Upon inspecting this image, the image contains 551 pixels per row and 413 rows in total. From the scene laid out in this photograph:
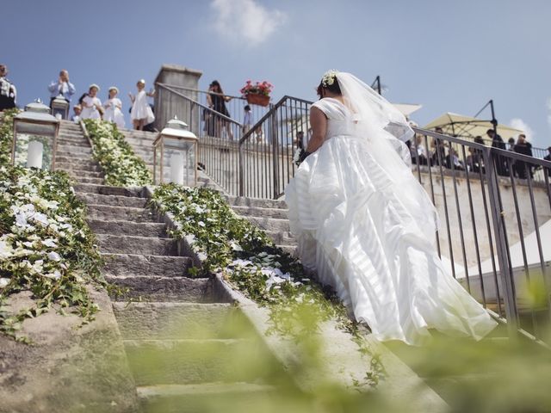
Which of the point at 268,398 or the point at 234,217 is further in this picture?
the point at 234,217

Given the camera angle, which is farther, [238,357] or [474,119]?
[474,119]

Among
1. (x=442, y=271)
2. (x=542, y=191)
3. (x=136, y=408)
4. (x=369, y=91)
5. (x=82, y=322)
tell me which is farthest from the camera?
(x=542, y=191)

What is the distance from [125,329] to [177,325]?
1.04 ft

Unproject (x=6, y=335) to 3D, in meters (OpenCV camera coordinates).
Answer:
(-1.18, 0.56, 2.30)

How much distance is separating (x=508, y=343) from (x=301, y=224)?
169 centimetres

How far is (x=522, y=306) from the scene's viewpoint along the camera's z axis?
4809 mm

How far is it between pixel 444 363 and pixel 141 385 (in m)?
1.59

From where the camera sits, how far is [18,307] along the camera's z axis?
8.44ft

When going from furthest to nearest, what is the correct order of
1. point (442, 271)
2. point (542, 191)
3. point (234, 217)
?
point (542, 191)
point (234, 217)
point (442, 271)

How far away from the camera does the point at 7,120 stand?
11.0m

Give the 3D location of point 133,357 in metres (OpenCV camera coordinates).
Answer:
(-0.69, 0.74, 2.57)

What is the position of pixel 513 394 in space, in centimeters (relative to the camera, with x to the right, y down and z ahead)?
(105, 83, 233)

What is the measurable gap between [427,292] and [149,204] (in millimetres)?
3380

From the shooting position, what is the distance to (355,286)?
137 inches

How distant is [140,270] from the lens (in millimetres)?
4168

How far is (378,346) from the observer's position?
3016 mm

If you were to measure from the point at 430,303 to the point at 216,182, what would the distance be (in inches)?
279

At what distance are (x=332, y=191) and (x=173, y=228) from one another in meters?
1.76

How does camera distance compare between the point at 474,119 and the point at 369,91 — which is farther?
the point at 474,119

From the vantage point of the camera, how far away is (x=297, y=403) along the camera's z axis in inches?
90.4

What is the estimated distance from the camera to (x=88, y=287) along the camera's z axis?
303cm

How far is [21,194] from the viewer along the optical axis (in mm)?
4531
